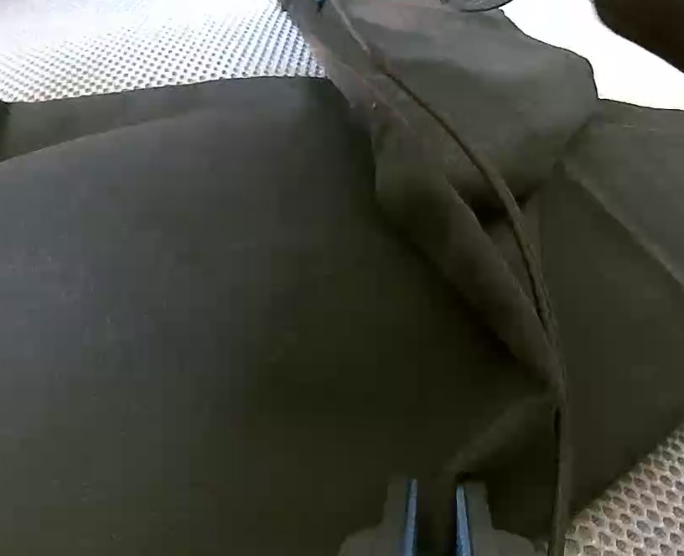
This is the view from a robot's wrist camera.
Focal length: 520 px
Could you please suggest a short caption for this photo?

Gripper above dark rumpled fabric

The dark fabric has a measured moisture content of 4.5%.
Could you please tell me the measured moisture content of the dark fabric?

The dark fabric's measured moisture content is 4.5%.

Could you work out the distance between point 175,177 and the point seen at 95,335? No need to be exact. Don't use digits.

sixty-three millimetres

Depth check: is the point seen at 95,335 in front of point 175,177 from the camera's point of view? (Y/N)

Y

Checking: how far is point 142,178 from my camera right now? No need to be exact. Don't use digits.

one hundred seventy millimetres

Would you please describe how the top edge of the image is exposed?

Very bright and overexposed

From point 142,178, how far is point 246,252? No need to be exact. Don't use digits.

fifty-one millimetres

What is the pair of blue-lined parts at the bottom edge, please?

The gripper's fingers

